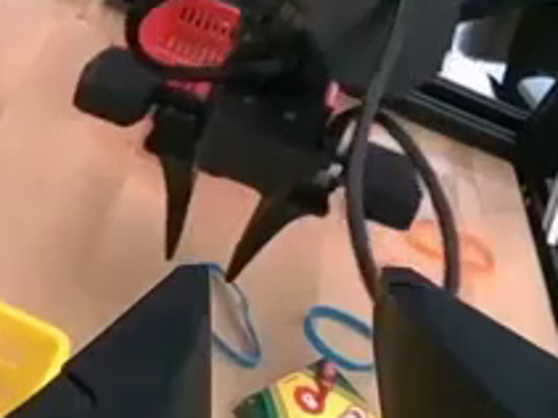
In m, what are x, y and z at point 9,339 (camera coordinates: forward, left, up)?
(0.373, 0.120, -0.058)

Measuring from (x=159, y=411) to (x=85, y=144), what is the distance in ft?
1.69

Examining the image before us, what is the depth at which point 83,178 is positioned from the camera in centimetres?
54.1

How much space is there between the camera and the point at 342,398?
485 mm

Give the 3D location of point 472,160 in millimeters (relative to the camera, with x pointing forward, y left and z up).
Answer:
(775, -168, 45)

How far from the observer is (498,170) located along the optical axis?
2.570 feet

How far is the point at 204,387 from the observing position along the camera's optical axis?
0.09 meters

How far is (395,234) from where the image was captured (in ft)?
2.10

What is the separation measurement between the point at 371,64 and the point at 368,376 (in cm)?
23.0

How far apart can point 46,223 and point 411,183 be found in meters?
0.21

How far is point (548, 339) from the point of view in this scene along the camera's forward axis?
2.054 feet

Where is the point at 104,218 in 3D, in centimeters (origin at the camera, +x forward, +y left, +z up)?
(52.2, 10.8, -0.5)

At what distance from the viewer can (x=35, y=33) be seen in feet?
2.10

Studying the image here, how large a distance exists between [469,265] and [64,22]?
14.38 inches

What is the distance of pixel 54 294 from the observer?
1.515 ft

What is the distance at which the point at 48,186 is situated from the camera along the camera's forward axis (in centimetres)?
52.3

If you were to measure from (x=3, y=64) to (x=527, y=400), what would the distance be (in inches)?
22.64

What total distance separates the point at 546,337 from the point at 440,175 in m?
0.17

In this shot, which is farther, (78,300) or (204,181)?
(204,181)
